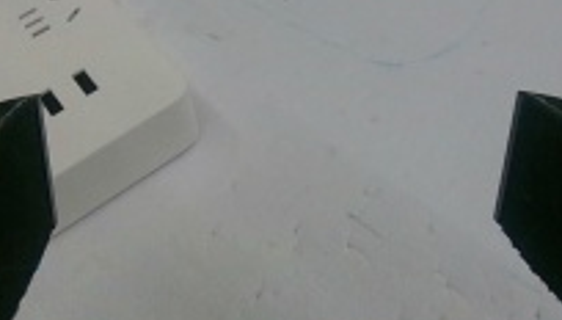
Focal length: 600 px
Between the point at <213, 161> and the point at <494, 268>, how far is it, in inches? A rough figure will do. 4 inches
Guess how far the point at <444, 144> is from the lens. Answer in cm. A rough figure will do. 23 centimetres
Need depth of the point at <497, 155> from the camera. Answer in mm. 223 millimetres
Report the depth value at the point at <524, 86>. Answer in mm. 240 millimetres
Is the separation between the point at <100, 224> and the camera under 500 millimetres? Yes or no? Yes
